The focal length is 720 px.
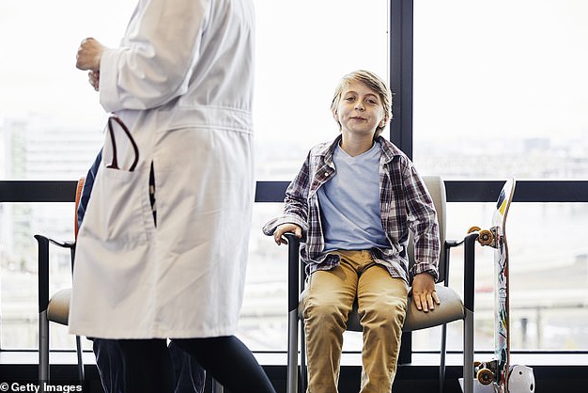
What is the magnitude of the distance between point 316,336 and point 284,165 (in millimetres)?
847

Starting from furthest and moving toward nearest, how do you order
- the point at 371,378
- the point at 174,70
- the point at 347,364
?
the point at 347,364 → the point at 371,378 → the point at 174,70

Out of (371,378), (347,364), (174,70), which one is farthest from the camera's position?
(347,364)

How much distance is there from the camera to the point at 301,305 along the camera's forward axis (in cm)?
214

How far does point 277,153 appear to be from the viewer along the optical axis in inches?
107

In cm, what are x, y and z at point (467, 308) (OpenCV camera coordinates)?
(51, 33, 212)

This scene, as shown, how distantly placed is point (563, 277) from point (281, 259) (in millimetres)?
1067

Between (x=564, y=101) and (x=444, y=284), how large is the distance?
85 centimetres

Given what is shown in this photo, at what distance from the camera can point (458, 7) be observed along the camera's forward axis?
8.79 feet

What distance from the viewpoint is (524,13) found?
2661 millimetres

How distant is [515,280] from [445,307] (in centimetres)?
74

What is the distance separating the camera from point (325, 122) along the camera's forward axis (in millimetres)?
2727

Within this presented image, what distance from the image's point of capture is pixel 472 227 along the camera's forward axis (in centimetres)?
226

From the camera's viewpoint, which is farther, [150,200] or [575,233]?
[575,233]

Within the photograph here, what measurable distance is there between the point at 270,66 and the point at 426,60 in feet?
1.92

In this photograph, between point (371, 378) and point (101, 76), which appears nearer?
point (101, 76)

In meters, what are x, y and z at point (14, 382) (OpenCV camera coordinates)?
(-1.01, 0.67, 2.60)

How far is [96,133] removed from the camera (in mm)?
2714

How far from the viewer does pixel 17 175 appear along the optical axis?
2.72m

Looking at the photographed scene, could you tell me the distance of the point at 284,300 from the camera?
2.77m

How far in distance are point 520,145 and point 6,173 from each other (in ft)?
6.36

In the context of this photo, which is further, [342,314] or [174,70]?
[342,314]

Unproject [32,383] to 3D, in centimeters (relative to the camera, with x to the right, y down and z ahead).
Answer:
(-94, 67, 260)
